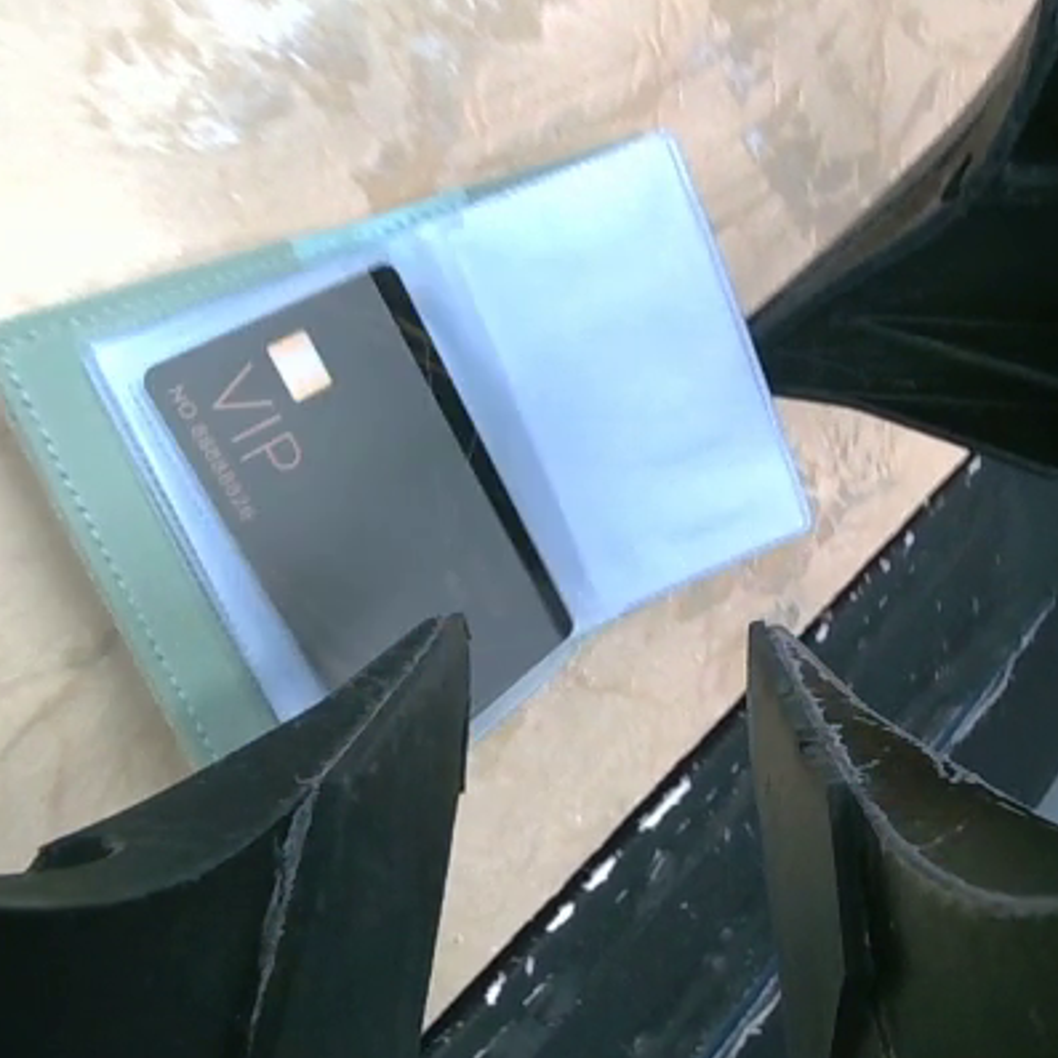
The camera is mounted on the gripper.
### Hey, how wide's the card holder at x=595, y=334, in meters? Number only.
0.134

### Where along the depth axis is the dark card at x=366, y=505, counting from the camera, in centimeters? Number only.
19.5

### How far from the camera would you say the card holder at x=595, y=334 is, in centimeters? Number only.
22.0

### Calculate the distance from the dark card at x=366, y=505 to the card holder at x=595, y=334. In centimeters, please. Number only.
6.0

